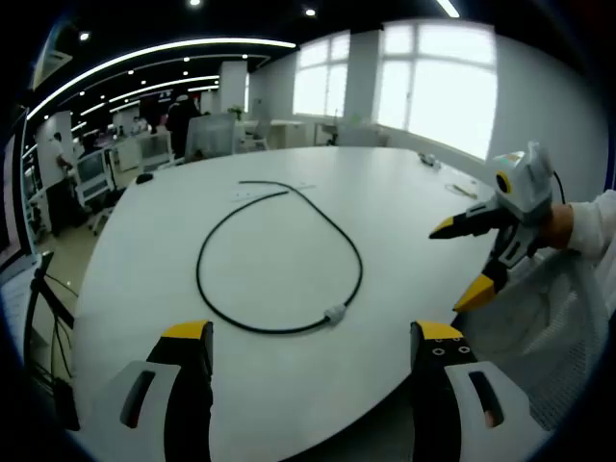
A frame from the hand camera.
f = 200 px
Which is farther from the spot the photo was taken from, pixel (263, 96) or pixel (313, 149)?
Pixel (263, 96).
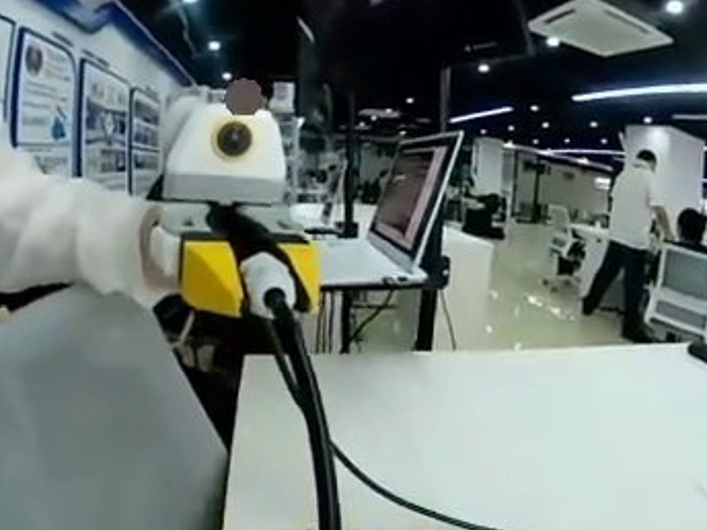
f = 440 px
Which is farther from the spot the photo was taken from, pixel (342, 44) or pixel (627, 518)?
Pixel (342, 44).
